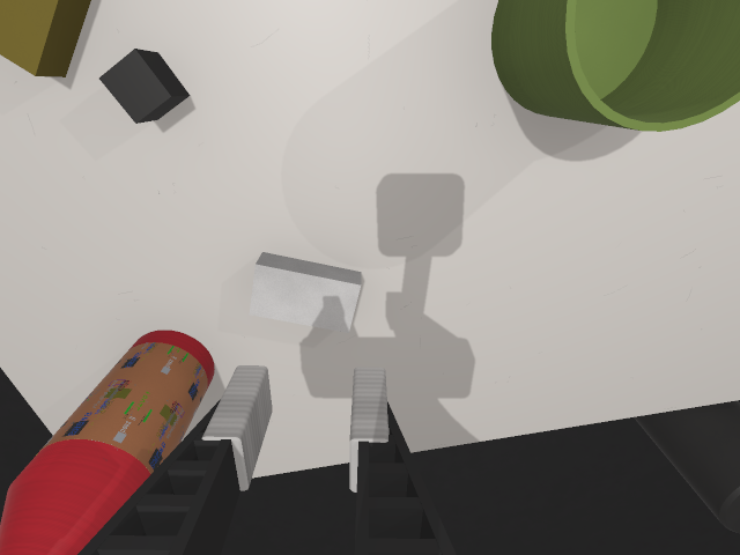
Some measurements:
Question: How far do you reckon the cube at [145, 86] is from the block at [304, 293]?
Answer: Just about 0.131 m.

Question: I need to know which is nearer the camera, the block at [304, 293] or the cube at [145, 86].
Answer: Looks like the cube.

Question: I want the one farther from the camera, the spot at [656, 167] or the bottle at [106, 446].
Answer: The spot at [656, 167] is more distant.

Question: How far into the scene is the spot at [137, 108], counting from the camera?
Answer: The depth is 0.189 m.

Question: What's the 3D distance the spot at [67, 206] to the spot at [552, 220]?
Answer: roughly 0.291 m

